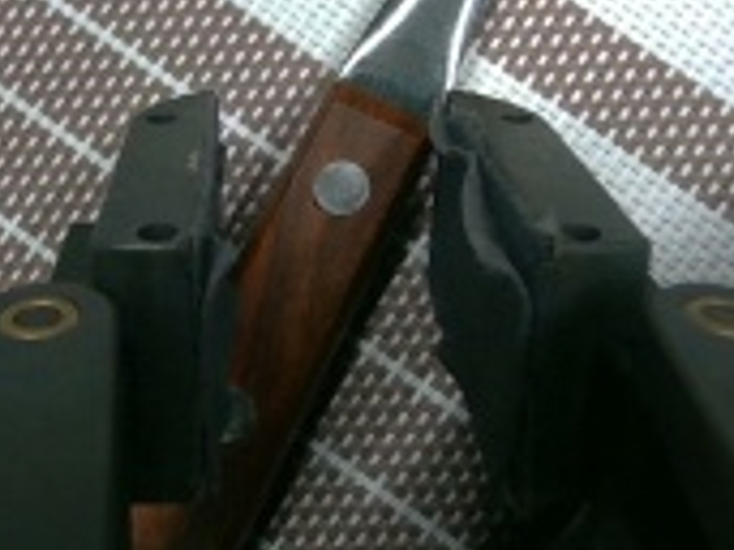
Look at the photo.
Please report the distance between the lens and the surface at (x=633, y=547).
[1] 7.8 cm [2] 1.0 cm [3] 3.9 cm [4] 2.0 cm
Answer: 1
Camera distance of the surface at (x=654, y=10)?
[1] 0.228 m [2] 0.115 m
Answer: 2
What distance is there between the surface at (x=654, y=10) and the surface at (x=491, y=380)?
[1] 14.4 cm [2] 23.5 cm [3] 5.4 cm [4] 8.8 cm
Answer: 3
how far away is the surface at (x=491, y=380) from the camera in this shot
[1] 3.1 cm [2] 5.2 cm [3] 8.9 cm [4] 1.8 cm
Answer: 3
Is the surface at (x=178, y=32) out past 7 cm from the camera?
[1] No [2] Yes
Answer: 2
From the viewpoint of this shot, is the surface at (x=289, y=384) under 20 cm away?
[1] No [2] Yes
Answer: 2
